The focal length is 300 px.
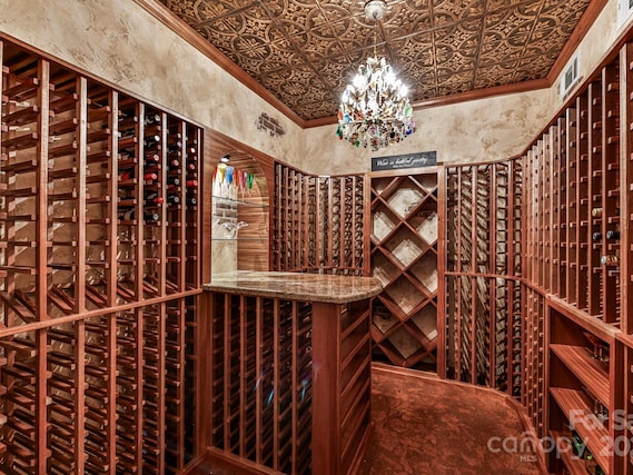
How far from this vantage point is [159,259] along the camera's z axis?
5.00ft

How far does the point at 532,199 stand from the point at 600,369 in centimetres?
116

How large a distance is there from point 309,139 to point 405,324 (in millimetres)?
2507

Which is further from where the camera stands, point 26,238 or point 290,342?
point 290,342

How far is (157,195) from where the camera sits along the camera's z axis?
156 cm

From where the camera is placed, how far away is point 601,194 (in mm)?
1191

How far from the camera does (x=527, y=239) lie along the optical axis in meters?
2.20

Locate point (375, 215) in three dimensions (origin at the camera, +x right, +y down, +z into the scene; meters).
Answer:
(0.68, -0.25, 3.41)

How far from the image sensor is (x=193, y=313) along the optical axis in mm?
1776

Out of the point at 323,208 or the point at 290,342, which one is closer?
the point at 290,342

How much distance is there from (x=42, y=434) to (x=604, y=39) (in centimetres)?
342

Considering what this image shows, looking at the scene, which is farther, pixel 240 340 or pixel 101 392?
pixel 240 340

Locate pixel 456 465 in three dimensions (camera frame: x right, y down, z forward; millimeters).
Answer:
(823, 1332, 1717)

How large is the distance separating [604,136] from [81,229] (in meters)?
2.07

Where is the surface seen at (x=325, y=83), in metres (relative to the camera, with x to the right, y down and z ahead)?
(0.09, -1.49, 2.91)

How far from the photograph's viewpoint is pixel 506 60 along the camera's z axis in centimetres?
244

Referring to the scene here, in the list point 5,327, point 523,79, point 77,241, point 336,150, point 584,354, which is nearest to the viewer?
point 5,327

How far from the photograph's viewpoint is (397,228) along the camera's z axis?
10.2ft

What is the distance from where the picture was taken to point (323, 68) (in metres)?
2.64

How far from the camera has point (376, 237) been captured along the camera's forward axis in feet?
11.0

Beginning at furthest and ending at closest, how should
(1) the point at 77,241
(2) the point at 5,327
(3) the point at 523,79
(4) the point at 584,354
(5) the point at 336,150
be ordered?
1. (5) the point at 336,150
2. (3) the point at 523,79
3. (4) the point at 584,354
4. (1) the point at 77,241
5. (2) the point at 5,327

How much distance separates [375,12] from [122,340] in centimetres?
238

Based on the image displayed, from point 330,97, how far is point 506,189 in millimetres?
1972
